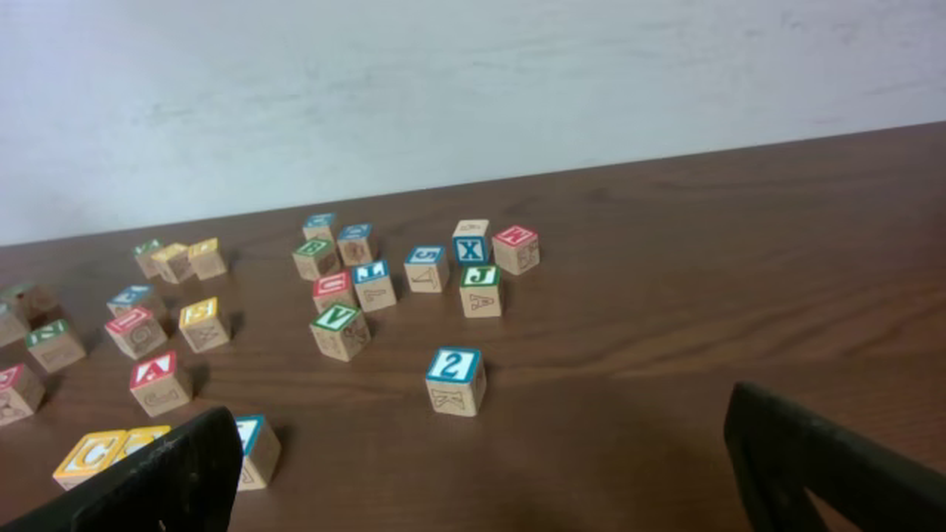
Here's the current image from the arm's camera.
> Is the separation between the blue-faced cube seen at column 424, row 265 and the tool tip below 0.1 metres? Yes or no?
no
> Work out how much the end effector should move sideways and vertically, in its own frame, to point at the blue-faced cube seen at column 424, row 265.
0.039 metres left, then 0.101 metres down
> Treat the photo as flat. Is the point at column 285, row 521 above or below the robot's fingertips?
below
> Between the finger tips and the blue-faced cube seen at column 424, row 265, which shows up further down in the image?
the finger tips
